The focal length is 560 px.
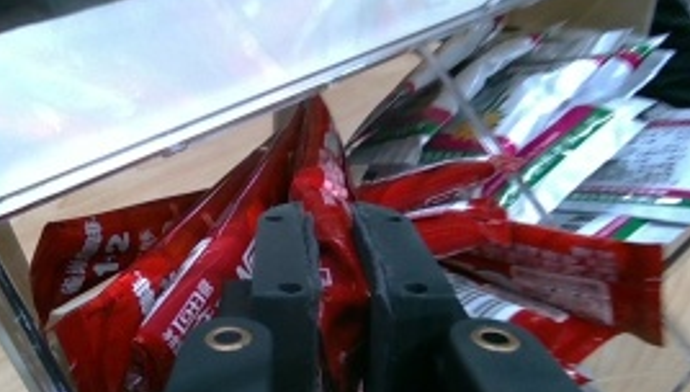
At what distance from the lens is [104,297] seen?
100 mm

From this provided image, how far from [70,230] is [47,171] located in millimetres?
22

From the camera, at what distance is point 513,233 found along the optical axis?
0.152 meters

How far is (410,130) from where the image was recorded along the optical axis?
202 millimetres

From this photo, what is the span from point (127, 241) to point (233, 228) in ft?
0.092

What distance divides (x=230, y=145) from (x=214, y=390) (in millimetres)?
455

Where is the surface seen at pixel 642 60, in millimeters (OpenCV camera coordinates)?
(111, -51, 230)

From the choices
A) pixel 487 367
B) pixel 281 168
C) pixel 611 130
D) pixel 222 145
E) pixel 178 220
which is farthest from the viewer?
pixel 222 145

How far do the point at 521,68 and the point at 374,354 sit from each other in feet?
0.503

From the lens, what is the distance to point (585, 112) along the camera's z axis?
200 mm

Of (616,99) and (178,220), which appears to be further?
(616,99)

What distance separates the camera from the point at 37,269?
0.107 meters

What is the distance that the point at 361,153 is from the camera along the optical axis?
209mm

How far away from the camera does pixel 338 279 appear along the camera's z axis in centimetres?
9.2

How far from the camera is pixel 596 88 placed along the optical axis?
21.2 centimetres

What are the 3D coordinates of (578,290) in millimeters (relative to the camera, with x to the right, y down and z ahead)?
(57, 24, 146)

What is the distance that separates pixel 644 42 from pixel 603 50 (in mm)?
38

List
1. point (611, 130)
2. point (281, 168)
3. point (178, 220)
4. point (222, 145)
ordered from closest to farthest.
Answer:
point (178, 220)
point (281, 168)
point (611, 130)
point (222, 145)

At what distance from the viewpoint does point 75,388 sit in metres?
0.090

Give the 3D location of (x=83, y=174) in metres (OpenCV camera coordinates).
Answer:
(-0.047, -0.004, 0.096)

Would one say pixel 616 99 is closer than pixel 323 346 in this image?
No

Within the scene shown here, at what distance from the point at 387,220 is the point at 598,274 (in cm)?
6.7

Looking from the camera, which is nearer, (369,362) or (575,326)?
(369,362)
